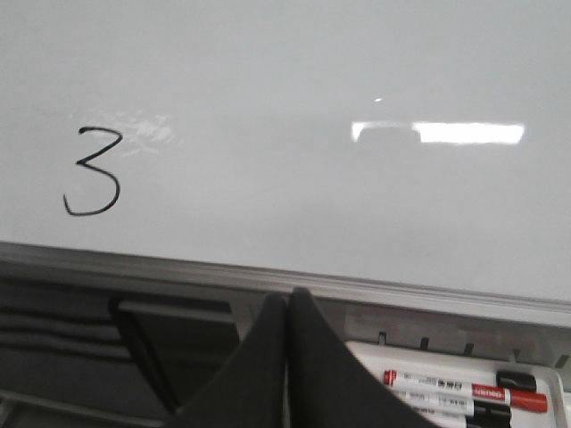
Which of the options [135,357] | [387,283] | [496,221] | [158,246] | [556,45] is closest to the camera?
[556,45]

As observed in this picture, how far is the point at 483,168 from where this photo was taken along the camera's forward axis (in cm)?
29.6

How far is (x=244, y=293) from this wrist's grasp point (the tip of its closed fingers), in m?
0.240

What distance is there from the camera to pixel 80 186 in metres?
0.369

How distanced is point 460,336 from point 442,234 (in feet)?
0.489

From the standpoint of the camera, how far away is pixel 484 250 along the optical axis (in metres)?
0.306

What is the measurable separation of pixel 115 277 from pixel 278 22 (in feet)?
0.803

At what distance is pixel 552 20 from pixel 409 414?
288 millimetres

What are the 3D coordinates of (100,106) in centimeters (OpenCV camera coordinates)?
(-15.1, -7.8, 35.1)

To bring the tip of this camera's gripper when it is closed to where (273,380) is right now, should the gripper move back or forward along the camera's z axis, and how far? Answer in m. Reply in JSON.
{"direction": "back", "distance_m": 0.043}

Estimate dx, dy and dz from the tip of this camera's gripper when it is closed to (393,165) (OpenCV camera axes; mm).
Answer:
(73, -59, 191)

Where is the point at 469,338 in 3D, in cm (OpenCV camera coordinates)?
(16.7, 12.4, 40.7)

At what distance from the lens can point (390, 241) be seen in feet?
1.047

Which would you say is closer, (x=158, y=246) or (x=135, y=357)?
(x=158, y=246)

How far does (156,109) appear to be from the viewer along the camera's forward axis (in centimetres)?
34.0

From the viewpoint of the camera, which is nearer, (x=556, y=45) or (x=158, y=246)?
(x=556, y=45)

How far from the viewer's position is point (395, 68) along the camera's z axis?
0.295 metres

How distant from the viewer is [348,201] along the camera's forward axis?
0.320 m

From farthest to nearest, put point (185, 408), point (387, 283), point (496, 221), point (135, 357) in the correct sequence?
point (135, 357) → point (387, 283) → point (496, 221) → point (185, 408)

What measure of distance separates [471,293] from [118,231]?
11.11 inches

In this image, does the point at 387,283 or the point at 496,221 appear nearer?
the point at 496,221

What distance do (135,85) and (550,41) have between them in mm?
289

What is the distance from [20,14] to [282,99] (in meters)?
0.227

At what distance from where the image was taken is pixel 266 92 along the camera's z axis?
0.318m

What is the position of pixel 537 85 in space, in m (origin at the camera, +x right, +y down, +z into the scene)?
(0.157, -0.076, 0.279)

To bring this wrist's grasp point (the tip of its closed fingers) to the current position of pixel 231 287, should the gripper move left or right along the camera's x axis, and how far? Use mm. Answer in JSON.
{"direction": "left", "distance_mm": 47}

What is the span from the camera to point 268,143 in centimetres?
32.5
